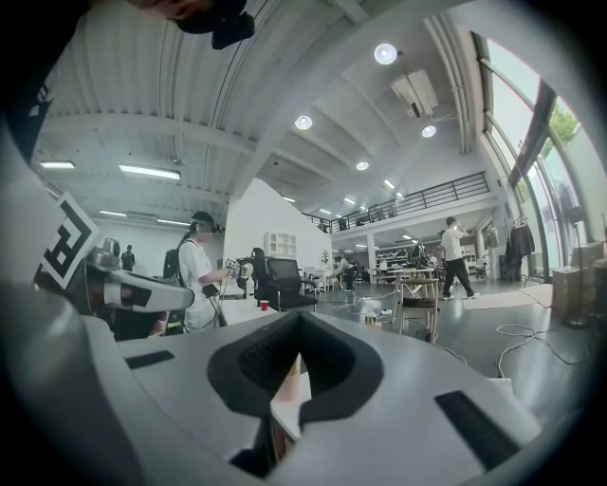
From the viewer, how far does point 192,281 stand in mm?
888

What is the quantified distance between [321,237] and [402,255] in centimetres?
326.3

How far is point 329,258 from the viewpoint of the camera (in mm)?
5391

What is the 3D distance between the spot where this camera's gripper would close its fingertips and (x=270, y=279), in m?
1.873

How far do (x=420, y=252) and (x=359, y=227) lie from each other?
14.289 ft

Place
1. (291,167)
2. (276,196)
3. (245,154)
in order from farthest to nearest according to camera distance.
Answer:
1. (291,167)
2. (276,196)
3. (245,154)

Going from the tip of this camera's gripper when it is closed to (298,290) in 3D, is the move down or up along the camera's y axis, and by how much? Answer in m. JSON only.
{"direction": "down", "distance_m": 0.669}

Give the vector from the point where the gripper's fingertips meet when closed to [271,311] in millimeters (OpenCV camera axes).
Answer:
(-248, 529, 993)

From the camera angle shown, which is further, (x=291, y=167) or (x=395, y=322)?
(x=291, y=167)

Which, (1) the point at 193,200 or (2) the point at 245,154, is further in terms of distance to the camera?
(1) the point at 193,200

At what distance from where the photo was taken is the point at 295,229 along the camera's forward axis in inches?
182.05

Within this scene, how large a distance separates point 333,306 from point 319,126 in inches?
229.90

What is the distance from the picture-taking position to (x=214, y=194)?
3048mm

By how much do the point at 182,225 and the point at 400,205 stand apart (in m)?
8.264

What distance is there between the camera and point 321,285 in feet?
15.312

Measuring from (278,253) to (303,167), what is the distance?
465.1 cm

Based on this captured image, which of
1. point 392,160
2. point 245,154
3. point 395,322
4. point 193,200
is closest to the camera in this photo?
point 395,322

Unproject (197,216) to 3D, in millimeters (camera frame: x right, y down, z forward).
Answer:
(-887, -206, 1049)

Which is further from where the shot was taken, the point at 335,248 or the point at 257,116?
the point at 335,248

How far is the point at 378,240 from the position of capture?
6.081m

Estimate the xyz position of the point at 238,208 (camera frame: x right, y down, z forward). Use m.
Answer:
(-1.428, -0.732, 2.999)

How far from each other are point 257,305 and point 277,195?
385.6 cm

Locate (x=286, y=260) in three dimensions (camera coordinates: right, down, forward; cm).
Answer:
(-24.1, 29.5, 216.4)

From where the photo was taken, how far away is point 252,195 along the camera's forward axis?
12.690ft

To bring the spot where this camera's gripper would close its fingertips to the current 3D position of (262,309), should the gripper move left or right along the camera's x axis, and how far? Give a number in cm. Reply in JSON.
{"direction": "left", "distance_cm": 33.6}

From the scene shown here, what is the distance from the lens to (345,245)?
6701 mm

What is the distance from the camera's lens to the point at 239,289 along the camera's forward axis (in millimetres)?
2095
